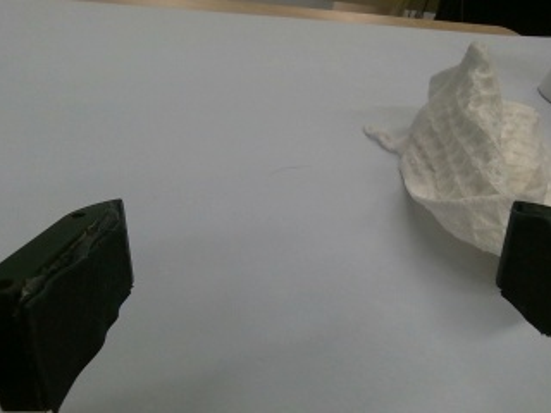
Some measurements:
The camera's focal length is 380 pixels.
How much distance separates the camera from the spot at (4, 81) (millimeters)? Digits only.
219

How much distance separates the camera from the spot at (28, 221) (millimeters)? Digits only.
158

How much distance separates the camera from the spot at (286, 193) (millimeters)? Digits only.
206

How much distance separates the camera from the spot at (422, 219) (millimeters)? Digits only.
215

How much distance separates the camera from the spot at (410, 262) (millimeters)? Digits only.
190

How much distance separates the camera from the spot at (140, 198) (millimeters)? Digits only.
180

